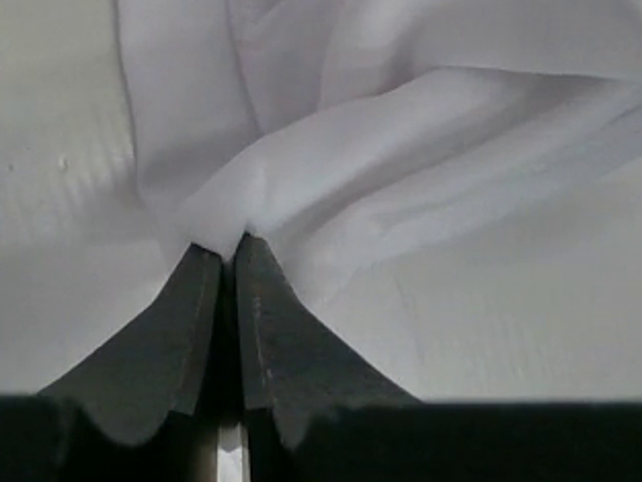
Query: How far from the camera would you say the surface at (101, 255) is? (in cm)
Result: Approx. 23.0 centimetres.
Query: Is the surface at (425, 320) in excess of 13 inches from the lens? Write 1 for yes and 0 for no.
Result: 0
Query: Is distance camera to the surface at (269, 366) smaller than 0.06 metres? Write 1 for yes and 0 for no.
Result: 0
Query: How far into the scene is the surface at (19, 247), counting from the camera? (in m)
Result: Approx. 0.222 metres.
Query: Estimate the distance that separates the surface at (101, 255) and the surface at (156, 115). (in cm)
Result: Approx. 4.4 centimetres.
